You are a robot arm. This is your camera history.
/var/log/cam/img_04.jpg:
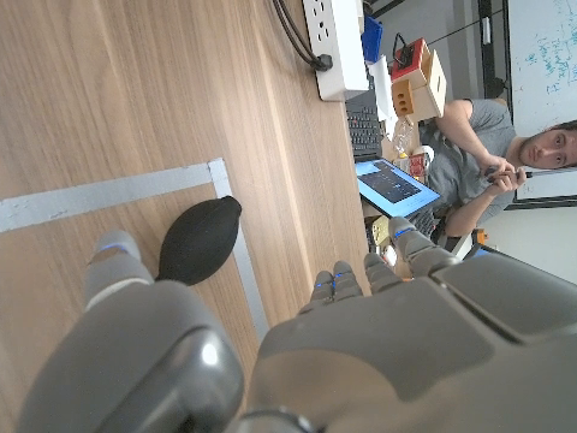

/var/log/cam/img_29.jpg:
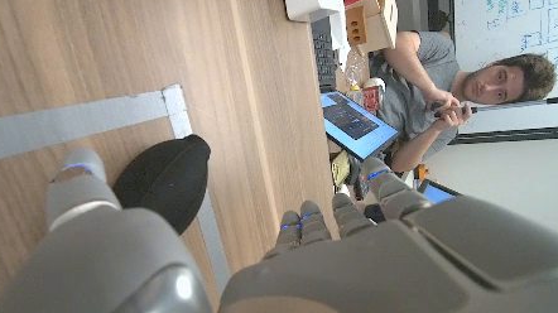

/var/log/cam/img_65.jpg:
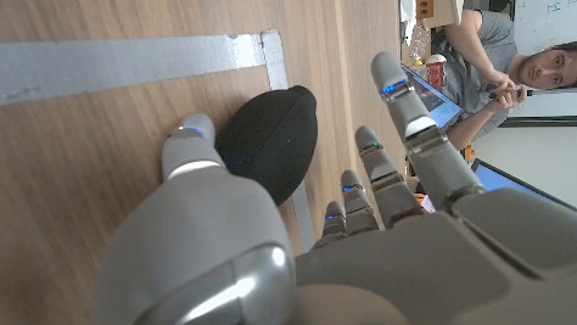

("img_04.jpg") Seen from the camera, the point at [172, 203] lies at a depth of 243 mm.
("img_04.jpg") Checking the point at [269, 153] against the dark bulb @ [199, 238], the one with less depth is the dark bulb @ [199, 238].
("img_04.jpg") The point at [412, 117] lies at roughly 992 mm from the camera.
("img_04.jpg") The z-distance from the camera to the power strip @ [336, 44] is 370 mm.
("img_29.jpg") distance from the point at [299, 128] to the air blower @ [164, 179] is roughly 255 mm
